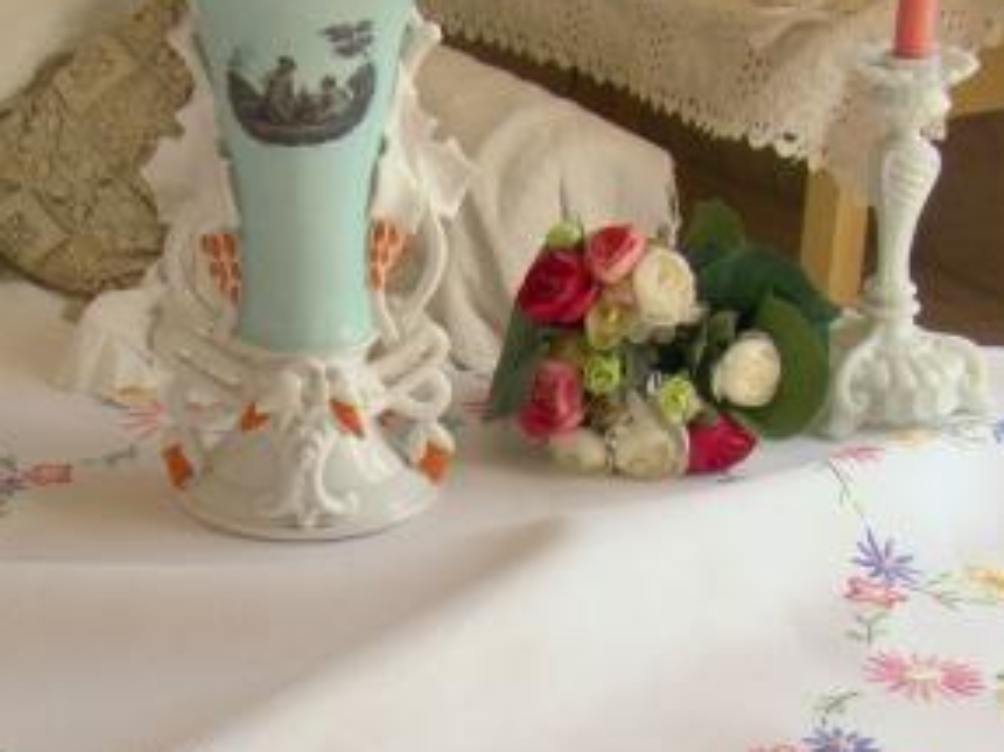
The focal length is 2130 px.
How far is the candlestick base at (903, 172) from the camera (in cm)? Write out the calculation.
Endpoints: (903, 58), (903, 433)
Physical span ≈ 20.9 cm
Span in the image = 433 − 58 = 375 px
Depth = focal length × physical span ÷ span in the image = 2130 × 20.9 ÷ 375 = 118.7 cm
